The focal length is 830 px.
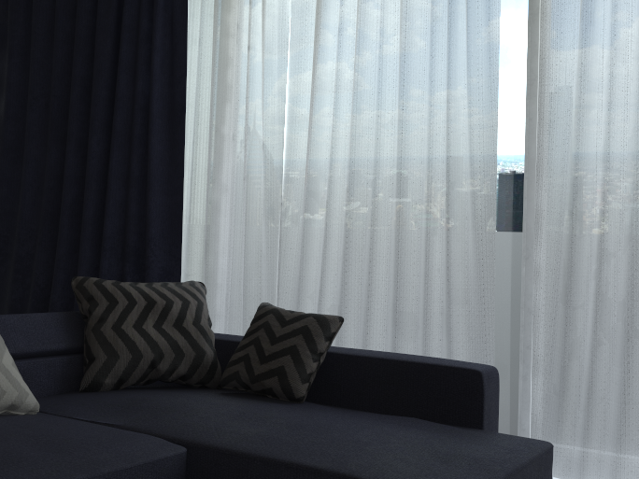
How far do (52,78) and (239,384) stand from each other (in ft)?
8.64

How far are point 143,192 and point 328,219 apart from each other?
120 cm

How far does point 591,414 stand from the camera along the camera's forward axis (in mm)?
3296

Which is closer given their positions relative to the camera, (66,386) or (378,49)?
(66,386)

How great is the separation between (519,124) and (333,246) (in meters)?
1.04

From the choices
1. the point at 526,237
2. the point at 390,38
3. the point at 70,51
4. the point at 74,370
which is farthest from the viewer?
the point at 70,51

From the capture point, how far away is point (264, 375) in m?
3.13

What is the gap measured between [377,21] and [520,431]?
1.99 meters

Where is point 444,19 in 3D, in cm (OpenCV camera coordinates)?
(57, -101, 376)

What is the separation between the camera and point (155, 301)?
336 centimetres

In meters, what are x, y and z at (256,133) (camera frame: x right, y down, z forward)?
(-0.33, -0.55, 4.25)

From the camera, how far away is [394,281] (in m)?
3.77

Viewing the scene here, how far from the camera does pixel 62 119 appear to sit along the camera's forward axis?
4.90m

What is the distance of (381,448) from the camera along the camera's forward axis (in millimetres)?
2446

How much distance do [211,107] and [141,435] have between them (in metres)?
2.23

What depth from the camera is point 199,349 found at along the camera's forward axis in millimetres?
3342

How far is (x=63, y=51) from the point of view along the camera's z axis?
4.89m

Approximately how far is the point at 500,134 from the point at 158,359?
178 cm

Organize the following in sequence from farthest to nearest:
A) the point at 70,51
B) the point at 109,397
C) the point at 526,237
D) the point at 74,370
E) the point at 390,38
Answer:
1. the point at 70,51
2. the point at 390,38
3. the point at 526,237
4. the point at 74,370
5. the point at 109,397

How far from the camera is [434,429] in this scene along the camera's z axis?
2755 millimetres

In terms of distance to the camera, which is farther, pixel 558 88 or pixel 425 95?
pixel 425 95

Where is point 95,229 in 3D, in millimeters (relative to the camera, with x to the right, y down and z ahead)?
(-1284, -59, 4702)
